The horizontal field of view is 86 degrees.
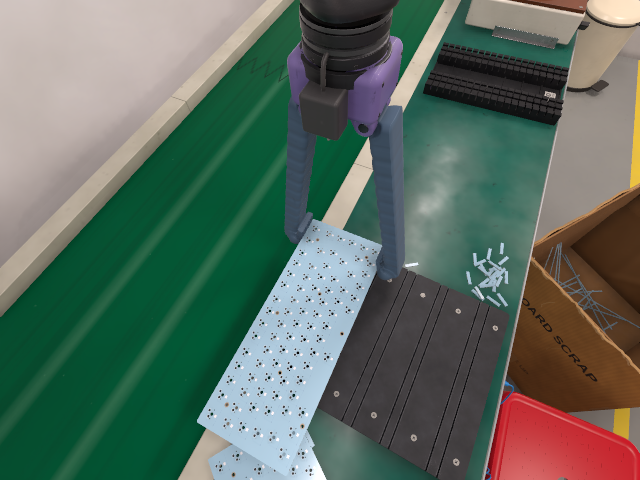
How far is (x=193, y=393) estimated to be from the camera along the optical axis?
1.635ft

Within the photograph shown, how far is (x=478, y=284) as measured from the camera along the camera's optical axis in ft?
1.814

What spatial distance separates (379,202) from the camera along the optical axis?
0.368 m

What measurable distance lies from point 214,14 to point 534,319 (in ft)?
3.958

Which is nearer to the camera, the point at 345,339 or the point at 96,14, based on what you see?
the point at 345,339

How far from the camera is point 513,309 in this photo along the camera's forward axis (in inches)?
20.91

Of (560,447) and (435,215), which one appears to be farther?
(560,447)

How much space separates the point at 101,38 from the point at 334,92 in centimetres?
70.1

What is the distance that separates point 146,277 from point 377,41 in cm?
53.4

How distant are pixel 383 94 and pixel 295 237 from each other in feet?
1.002

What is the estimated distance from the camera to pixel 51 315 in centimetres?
56.5

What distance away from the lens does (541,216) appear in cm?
147.6

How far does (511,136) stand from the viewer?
70.5cm

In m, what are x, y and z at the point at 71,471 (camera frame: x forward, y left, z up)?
(0.457, 0.332, -0.309)

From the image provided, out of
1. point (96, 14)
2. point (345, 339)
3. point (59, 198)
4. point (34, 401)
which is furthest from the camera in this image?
point (59, 198)

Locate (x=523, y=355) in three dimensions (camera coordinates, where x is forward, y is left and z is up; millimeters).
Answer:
(1047, -622, -353)

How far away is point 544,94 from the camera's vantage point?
2.484ft

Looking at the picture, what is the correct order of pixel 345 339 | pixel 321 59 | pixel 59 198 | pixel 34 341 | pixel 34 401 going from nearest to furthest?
pixel 321 59
pixel 345 339
pixel 34 401
pixel 34 341
pixel 59 198

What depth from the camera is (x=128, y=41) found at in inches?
29.28

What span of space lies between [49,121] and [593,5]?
7.170 feet

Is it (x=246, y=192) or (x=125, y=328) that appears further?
(x=246, y=192)

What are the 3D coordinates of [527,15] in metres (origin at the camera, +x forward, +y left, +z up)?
(0.817, -0.495, 0.536)

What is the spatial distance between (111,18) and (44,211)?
0.418 metres
